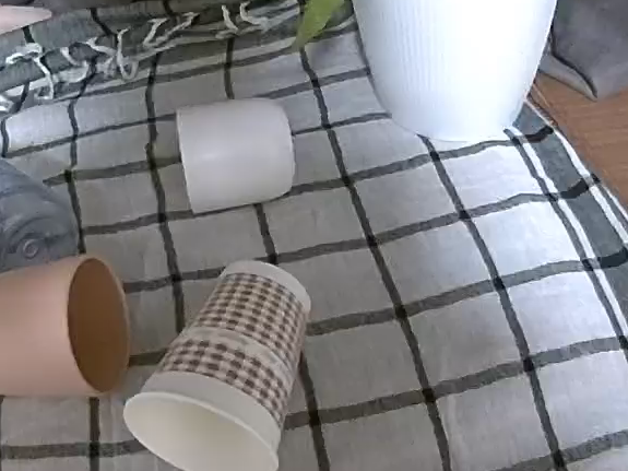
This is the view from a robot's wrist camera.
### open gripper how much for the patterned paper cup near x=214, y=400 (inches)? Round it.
2

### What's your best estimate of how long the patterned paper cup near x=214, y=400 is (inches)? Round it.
4

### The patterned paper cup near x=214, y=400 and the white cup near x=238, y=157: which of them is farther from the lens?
white cup

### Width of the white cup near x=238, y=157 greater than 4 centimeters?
yes

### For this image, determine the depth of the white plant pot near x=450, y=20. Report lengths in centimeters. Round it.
33

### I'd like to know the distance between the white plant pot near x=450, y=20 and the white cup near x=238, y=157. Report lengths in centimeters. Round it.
15

